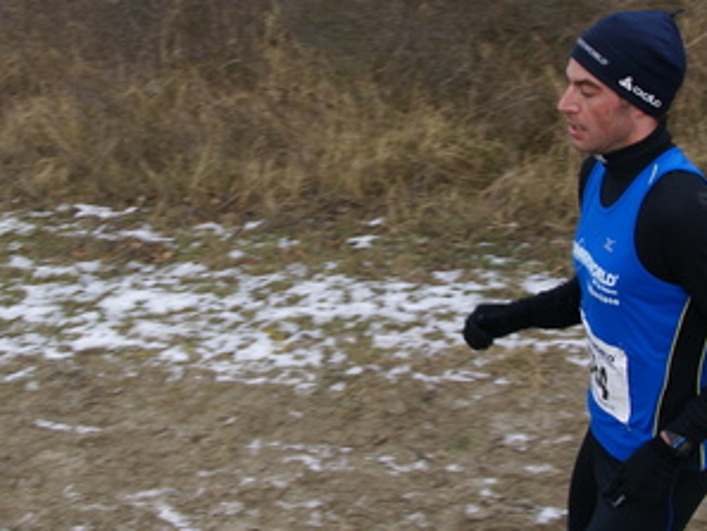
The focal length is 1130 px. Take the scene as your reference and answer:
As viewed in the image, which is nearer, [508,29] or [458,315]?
[458,315]

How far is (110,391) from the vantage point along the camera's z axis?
207 inches

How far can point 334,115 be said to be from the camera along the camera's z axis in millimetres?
8276

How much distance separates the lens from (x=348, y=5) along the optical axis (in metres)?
9.15

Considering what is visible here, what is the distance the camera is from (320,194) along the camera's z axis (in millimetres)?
7817

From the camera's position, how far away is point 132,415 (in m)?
5.01

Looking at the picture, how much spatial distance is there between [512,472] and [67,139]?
5137 millimetres

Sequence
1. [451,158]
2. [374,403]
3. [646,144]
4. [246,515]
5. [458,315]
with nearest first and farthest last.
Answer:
[646,144] < [246,515] < [374,403] < [458,315] < [451,158]

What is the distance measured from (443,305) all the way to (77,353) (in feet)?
6.27

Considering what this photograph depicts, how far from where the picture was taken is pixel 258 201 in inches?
305

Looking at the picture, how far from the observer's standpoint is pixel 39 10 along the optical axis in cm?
1070

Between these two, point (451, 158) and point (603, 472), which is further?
point (451, 158)

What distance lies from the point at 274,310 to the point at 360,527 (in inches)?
85.9

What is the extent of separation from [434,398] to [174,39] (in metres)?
5.66

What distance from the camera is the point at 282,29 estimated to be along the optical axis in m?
9.44

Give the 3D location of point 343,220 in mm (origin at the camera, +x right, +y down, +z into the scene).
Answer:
(-63, -300, 7459)

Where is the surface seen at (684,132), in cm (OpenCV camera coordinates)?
(235, -95, 803)

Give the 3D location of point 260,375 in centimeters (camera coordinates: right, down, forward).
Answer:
(-44, 51, 536)

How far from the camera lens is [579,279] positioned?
9.42ft

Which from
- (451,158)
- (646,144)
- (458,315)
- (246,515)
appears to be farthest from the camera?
(451,158)

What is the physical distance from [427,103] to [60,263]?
308 cm

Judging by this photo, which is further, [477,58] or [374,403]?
[477,58]

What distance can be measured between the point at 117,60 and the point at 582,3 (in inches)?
155
